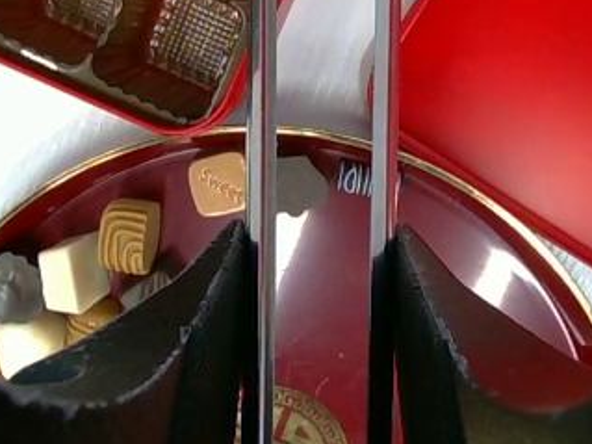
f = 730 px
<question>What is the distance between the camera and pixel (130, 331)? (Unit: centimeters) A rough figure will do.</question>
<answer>Roughly 9cm from the viewpoint.</answer>
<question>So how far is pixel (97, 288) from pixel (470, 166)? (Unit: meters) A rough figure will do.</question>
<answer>The distance is about 0.16m.</answer>
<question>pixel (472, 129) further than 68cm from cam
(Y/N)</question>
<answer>N</answer>
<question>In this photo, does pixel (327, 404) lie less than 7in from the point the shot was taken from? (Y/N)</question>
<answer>N</answer>
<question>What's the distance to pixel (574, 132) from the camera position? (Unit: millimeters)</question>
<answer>The depth is 281mm.</answer>
